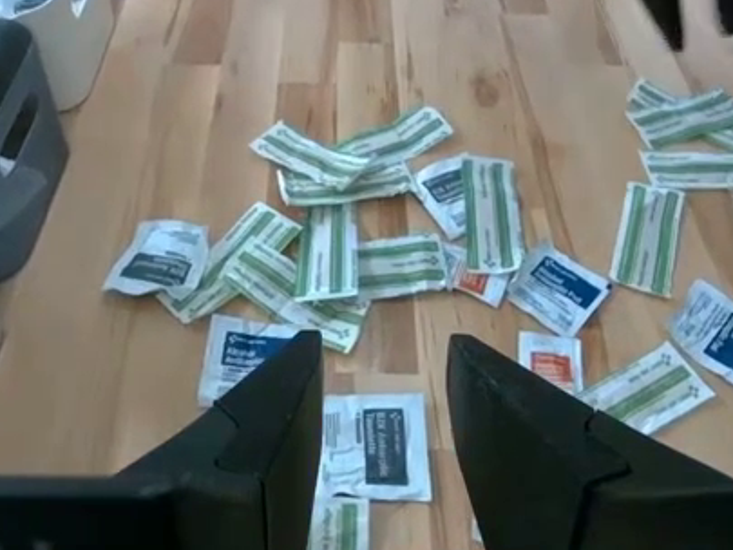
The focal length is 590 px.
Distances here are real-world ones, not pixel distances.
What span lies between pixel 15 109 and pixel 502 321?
28.6cm

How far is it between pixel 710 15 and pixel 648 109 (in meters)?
0.147

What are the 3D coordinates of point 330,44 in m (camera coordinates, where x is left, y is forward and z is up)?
(0.029, 0.454, 0.180)

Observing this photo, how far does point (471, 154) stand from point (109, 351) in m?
0.256

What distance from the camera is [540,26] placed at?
480mm

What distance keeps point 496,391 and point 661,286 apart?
0.997 feet

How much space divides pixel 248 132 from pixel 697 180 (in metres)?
0.301

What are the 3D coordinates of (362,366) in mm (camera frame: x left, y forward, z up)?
(2, 308, -48)

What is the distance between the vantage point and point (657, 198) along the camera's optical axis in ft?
1.255

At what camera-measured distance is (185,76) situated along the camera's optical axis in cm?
42.6

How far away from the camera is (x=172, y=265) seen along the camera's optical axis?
0.330 m

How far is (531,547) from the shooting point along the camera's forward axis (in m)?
0.074

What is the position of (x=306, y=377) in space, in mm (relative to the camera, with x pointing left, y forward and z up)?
(9, 85, -15)

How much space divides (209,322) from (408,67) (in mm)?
251

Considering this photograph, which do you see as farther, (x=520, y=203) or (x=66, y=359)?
(x=520, y=203)

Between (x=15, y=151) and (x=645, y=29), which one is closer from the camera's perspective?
(x=15, y=151)

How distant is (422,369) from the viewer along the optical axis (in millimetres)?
309

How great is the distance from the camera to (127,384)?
0.295 metres

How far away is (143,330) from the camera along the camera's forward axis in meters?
0.312

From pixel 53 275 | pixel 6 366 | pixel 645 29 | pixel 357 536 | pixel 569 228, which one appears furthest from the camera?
pixel 645 29

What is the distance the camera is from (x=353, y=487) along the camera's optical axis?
27.3 cm

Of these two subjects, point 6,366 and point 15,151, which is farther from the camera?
point 15,151

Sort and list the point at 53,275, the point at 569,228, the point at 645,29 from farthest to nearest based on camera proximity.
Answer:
the point at 645,29 > the point at 569,228 > the point at 53,275
